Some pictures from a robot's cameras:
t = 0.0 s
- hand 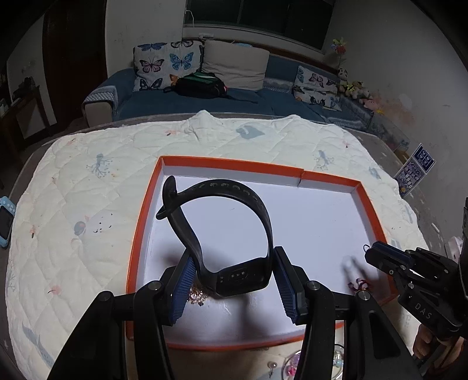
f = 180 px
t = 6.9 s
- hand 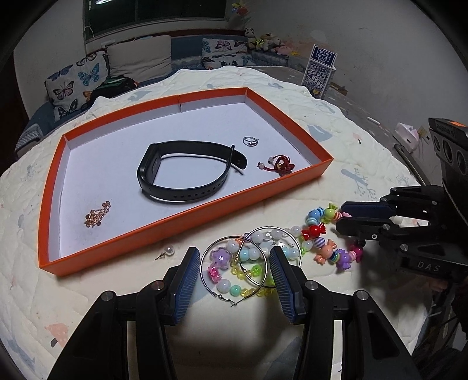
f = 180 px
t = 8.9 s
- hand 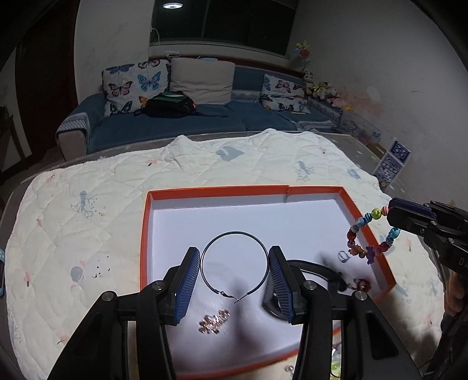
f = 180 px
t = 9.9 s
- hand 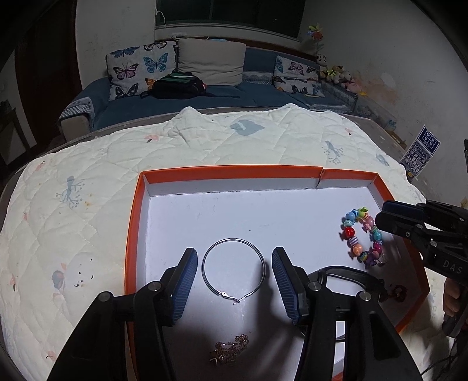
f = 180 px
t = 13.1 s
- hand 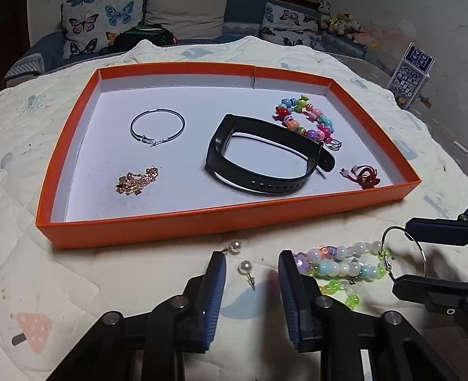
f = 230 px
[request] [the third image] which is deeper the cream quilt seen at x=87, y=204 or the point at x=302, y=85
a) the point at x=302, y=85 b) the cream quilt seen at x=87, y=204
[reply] a) the point at x=302, y=85
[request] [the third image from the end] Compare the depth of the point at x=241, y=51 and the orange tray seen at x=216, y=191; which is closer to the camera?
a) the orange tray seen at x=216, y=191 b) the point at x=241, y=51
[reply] a) the orange tray seen at x=216, y=191
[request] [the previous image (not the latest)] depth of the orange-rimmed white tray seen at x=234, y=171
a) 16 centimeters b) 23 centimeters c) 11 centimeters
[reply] a) 16 centimeters
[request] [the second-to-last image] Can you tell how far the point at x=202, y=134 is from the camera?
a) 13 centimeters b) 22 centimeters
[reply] b) 22 centimeters
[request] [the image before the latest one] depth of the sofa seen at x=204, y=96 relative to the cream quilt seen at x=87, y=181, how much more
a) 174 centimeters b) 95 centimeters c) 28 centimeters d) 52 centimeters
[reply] b) 95 centimeters
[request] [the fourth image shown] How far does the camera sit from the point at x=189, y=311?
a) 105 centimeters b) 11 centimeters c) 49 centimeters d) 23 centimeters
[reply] b) 11 centimeters
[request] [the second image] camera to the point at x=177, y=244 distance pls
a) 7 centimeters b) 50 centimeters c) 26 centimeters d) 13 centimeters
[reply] d) 13 centimeters
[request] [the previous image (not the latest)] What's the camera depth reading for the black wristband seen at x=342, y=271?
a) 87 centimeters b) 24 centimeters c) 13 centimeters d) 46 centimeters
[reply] c) 13 centimeters
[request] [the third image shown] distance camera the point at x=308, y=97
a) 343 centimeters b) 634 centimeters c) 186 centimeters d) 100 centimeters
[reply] c) 186 centimeters
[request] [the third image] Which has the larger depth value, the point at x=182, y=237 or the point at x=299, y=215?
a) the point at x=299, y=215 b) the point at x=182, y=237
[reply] a) the point at x=299, y=215
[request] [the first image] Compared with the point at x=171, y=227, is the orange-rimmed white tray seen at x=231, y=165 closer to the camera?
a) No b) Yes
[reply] a) No
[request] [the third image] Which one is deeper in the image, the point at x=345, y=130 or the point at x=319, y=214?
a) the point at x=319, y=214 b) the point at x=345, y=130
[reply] b) the point at x=345, y=130
